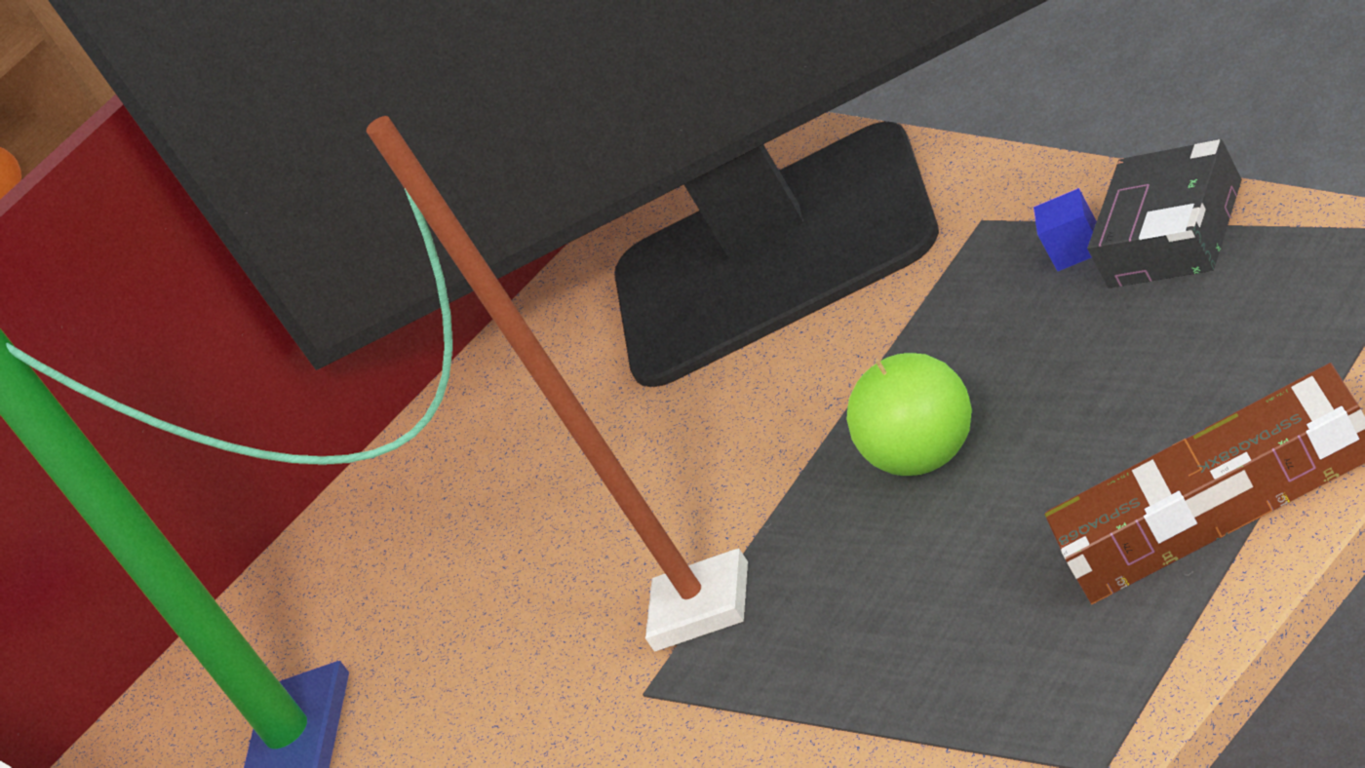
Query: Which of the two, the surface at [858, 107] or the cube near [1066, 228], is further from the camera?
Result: the surface at [858, 107]
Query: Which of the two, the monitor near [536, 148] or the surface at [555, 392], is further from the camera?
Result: the monitor near [536, 148]
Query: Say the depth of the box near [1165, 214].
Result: 185 centimeters
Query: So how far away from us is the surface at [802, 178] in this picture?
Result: 213 centimeters
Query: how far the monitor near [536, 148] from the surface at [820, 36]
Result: 19 centimeters
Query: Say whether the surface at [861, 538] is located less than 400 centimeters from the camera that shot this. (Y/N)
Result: Y
